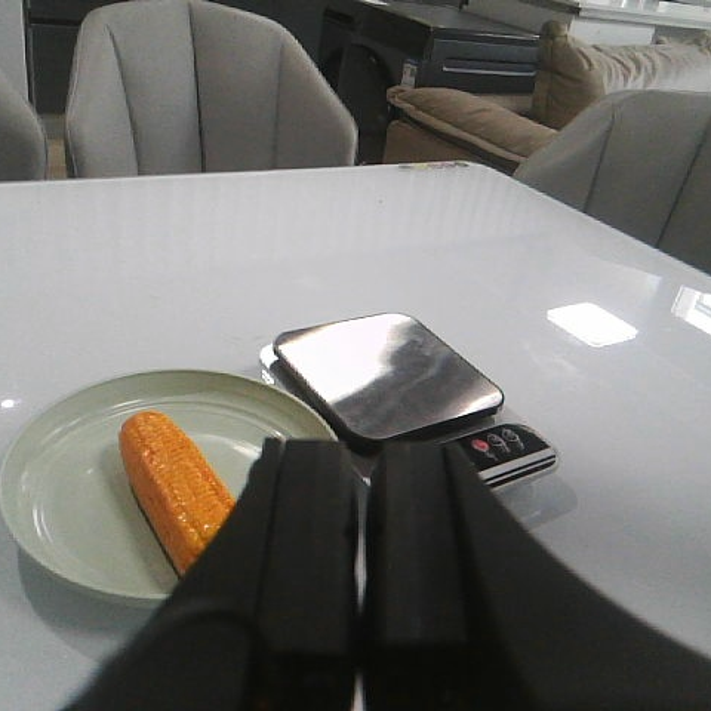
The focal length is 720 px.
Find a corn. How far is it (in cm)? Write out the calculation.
Location: (182, 496)
Opposite edges: (140, 504), (209, 465)
Span in pixels = √((209 - 140)² + (504 - 465)²) = 79 px
Actual span ≈ 4.2 cm
Depth = focal length · actual span / span in pixels = 720 · 4.2 / 79 = 38.3 cm
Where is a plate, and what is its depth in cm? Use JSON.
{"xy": [71, 511], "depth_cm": 40.9}
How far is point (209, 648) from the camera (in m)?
0.066
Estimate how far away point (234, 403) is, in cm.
51.4
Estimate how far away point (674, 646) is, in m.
0.065
